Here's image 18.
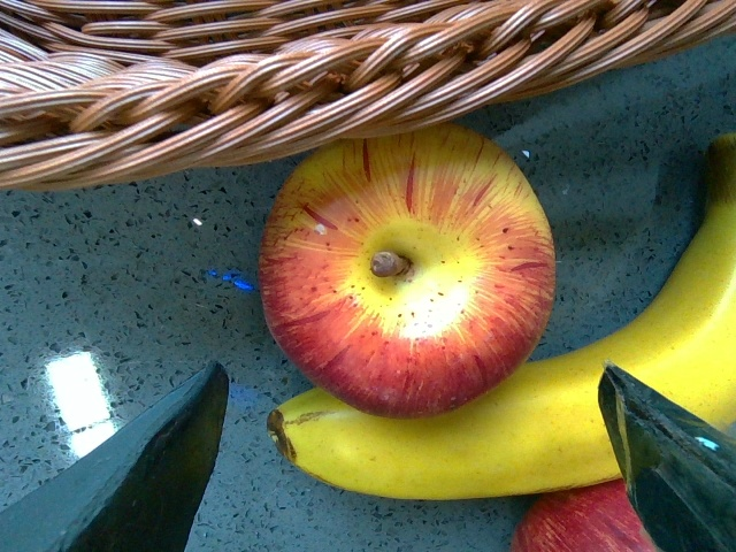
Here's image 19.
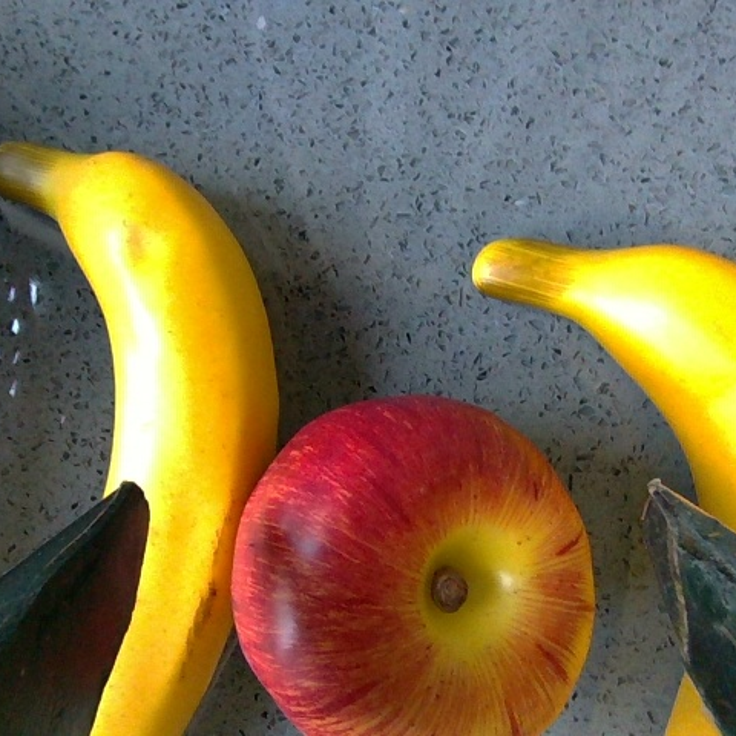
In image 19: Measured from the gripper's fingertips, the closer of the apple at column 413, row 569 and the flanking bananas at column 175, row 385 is the apple.
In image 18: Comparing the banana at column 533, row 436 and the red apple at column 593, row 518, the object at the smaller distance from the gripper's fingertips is the banana.
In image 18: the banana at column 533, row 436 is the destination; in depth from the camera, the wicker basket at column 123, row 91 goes farther
